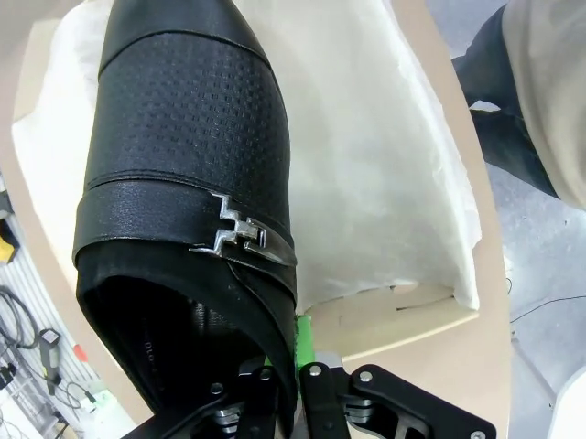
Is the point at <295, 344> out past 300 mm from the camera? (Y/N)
N
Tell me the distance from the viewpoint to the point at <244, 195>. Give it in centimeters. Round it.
The camera is 11 cm from the point at <244, 195>.
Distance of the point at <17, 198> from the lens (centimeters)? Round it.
It's roughly 37 cm from the lens.
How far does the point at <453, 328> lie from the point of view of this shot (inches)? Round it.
Around 13 in.
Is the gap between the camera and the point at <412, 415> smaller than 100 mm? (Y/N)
Y
